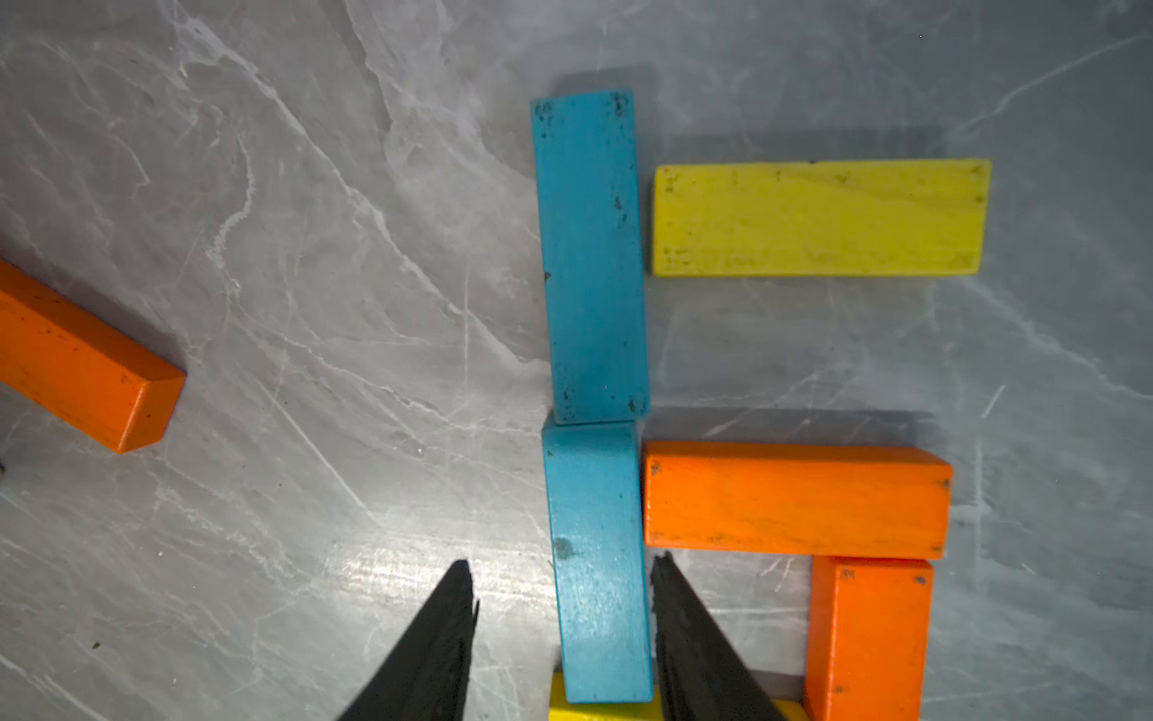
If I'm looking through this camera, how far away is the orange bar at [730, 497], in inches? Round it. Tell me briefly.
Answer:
The estimated depth of the orange bar at [730, 497] from the camera is 5 in.
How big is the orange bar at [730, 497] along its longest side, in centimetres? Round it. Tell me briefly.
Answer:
Judging from the image, the orange bar at [730, 497] is about 9 cm long.
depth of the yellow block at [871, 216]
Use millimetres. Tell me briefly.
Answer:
From the lens, the yellow block at [871, 216] is about 113 mm away.
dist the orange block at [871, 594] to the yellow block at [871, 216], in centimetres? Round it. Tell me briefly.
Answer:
Going straight from the orange block at [871, 594] to the yellow block at [871, 216] covers 11 cm.
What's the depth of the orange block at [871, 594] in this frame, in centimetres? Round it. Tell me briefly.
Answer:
The camera is separated from the orange block at [871, 594] by 13 cm.
